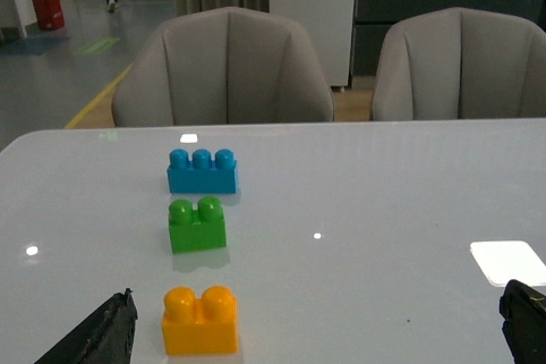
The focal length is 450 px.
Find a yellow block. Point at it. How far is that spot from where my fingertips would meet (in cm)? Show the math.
Where the fingertips would meet: at (304, 285), depth ≈ 10.2 cm
Yellow block: at (199, 321), depth ≈ 37.8 cm
Ahead = object depth − fingertip depth = 37.8 − 10.2 = 27.6 cm
Right of the fingertips ≈ -6.4 cm
Down from the fingertips ≈ 8.8 cm
Distance = √(ahead² + right² + down²) = √(27.6² + (-6.4)² + 8.8²) = 29.7 cm
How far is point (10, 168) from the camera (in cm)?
73.6
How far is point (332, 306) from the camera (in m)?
0.452
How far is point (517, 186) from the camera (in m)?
0.655
